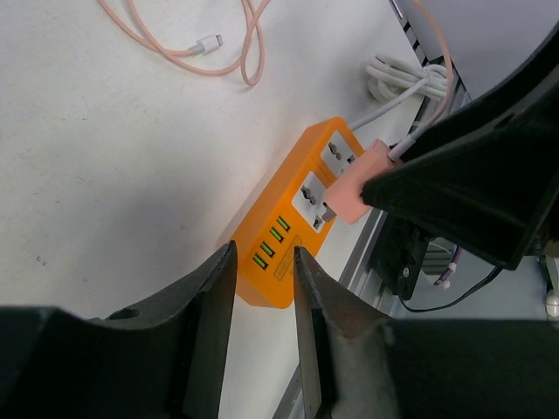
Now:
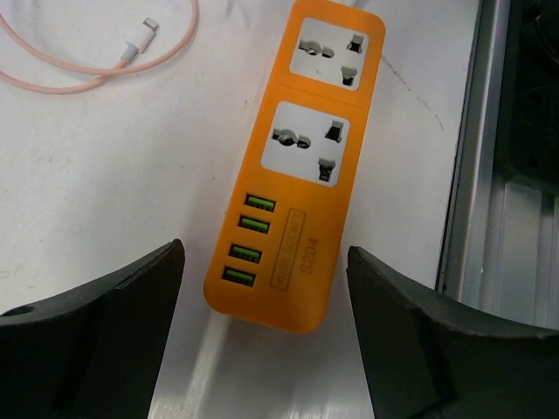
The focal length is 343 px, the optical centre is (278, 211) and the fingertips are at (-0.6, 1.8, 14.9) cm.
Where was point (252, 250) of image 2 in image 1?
[270, 249]
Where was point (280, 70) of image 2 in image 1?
[316, 152]
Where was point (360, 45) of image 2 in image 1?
[351, 160]
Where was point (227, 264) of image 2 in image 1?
[257, 252]
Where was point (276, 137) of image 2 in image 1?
[302, 190]
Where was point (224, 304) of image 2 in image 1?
[248, 274]
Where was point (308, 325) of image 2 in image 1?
[284, 304]
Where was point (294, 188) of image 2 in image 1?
[301, 224]
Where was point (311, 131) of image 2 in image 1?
[318, 197]
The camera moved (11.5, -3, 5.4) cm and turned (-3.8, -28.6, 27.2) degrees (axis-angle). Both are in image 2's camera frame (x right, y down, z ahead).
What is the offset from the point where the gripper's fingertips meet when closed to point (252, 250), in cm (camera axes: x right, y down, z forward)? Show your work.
Same point in image 1: (270, 249)
Lens distortion: small
Without the rotation = (270, 249) rotated by (3.8, 28.6, -27.2) degrees = (463, 185)
Parallax in x = 463 − 252 = 211 px
Pixels from centre = 463 − 278 = 185 px
Depth = (focal length × move right − pixels from centre × move ahead) / parallax = (343 × 11.5 − 185 × 5.4) / 211 = (3944.5 − 999) / 211 = 2945.5 / 211 = 14.0 cm
Right of the camera = (x − centre x) × depth / focal length = (252 − 278) × 14.0 / 343 = -1.1 cm
Down from the camera = (y − centre y) × depth / focal length = (250 − 211) × 14.0 / 343 = 1.6 cm
From the fingertips = (right, down, depth) − fingertips = (-1.1, 1.6, 14.0) − (-0.6, 1.8, 14.9) = (-0.5, -0.2, -0.9) cm
Would closing now pinch that exact spot? yes
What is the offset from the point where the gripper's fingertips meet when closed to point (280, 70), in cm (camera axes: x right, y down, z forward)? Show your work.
Same point in image 1: (316, 152)
Lens distortion: small
Without the rotation = (316, 152) rotated by (3.8, 28.6, -27.2) degrees = (464, 57)
Parallax in x = 464 − 280 = 184 px
Pixels from centre = 464 − 278 = 186 px
Depth = (focal length × move right − pixels from centre × move ahead) / parallax = (343 × 11.5 − 186 × 5.4) / 184 = (3944.5 − 1004.4) / 184 = 2940.1 / 184 = 16.0 cm
Right of the camera = (x − centre x) × depth / focal length = (280 − 278) × 16.0 / 343 = 0.1 cm
Down from the camera = (y − centre y) × depth / focal length = (70 − 211) × 16.0 / 343 = -6.6 cm
From the fingertips = (right, down, depth) − fingertips = (0.1, -6.6, 16.0) − (-0.6, 1.8, 14.9) = (0.7, -8.4, 1.1) cm
Would closing now pinch that exact spot? no
